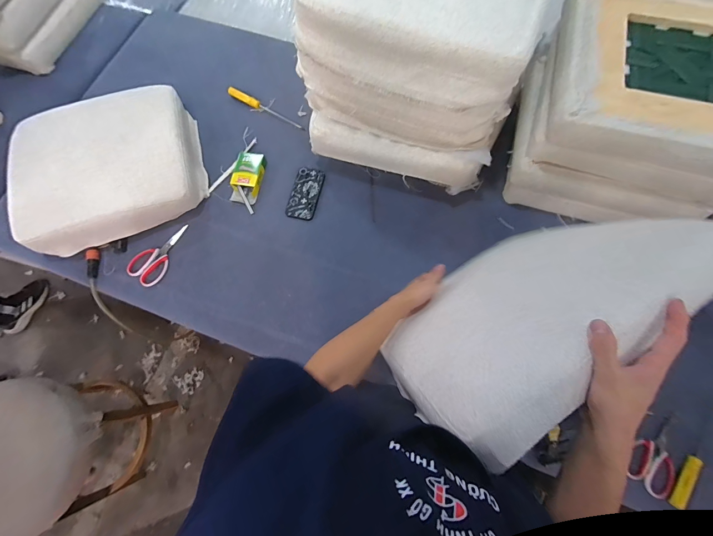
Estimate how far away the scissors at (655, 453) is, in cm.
68.6
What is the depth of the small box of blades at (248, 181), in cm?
91.5
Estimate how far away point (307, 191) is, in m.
0.913
